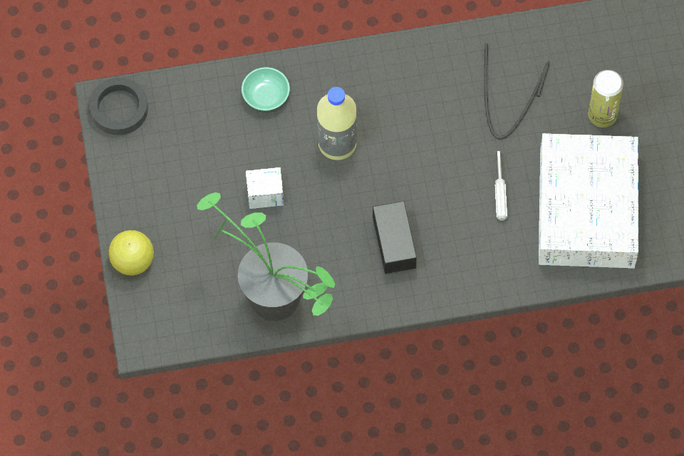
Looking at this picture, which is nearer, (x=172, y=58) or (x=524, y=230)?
(x=524, y=230)

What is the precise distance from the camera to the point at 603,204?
475.7cm

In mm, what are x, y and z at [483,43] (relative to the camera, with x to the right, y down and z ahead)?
(260, -339, 4968)

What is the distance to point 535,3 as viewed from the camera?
5801 mm

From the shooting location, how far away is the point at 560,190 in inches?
187.74

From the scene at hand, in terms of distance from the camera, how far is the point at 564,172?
4783 millimetres

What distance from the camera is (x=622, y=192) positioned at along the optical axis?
4766mm

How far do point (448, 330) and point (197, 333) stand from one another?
2.922ft

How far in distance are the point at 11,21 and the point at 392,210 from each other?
135.6cm

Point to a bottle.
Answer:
[336, 125]

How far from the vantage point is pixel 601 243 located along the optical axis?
4.73m

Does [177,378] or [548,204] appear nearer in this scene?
[548,204]

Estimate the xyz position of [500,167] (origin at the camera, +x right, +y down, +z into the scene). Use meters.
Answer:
(0.285, -0.108, 4.851)

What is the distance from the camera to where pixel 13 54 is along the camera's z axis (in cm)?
576.4

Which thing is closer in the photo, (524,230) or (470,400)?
(524,230)

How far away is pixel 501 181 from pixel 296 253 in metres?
0.42

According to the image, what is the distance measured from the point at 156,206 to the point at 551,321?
1.03 m

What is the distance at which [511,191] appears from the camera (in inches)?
190.83
